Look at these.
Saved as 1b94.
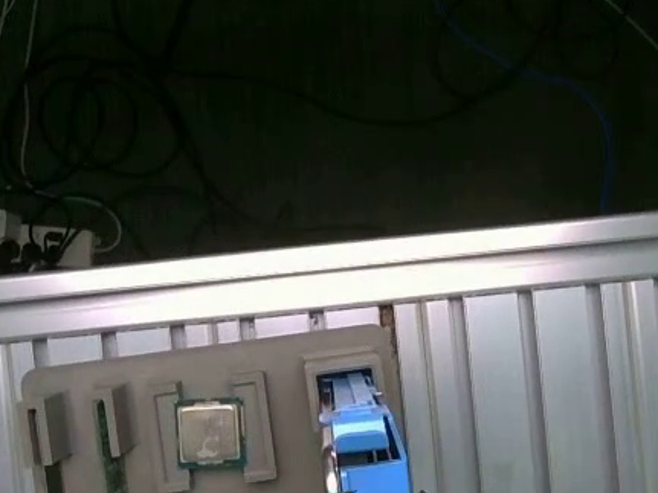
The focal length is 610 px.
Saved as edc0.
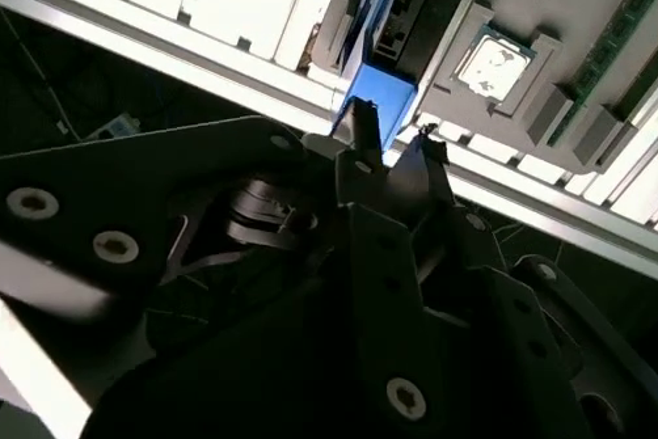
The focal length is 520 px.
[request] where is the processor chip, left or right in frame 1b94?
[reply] left
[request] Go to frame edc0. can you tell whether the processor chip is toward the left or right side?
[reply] right
